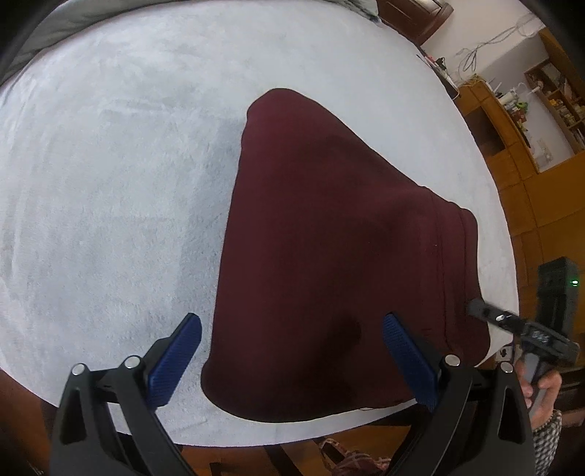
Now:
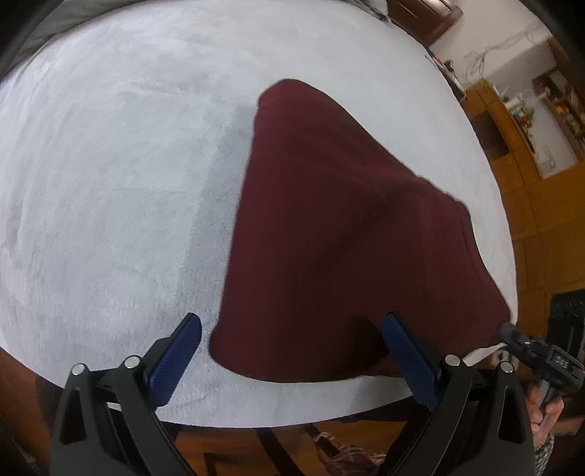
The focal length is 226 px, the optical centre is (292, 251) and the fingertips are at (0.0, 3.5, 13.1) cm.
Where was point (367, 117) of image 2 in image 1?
[360, 125]
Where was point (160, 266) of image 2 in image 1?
[153, 297]
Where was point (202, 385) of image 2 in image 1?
[203, 409]
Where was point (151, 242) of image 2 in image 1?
[142, 274]
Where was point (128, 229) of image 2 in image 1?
[119, 260]
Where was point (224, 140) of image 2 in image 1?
[211, 160]
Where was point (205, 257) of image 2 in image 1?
[197, 286]
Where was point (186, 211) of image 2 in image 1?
[175, 240]
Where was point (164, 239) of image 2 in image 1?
[156, 269]
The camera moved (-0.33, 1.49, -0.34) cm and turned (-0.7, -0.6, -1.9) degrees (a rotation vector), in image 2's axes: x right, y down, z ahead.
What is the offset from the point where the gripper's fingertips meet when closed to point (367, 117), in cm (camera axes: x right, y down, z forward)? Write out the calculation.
Same point in image 1: (360, 125)
Lens distortion: too large to triangulate
Estimated depth ≈ 25.4 cm
Right of the camera ≈ 10.0 cm
Down from the camera ≈ -18.0 cm
Offset = (right, down, depth) - fingertips = (10.0, -18.0, 25.4) - (0.0, 3.5, 13.1) = (10.0, -21.5, 12.3) cm
Between the fingers? no
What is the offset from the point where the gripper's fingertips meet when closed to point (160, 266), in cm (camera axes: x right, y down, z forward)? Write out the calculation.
Same point in image 1: (153, 297)
Lens distortion: too large to triangulate
Estimated depth ≈ 12.3 cm
Right of the camera ≈ -8.2 cm
Down from the camera ≈ 0.9 cm
Offset = (right, down, depth) - fingertips = (-8.2, 0.9, 12.3) - (0.0, 3.5, 13.1) = (-8.2, -2.6, -0.8) cm
Between the fingers? no
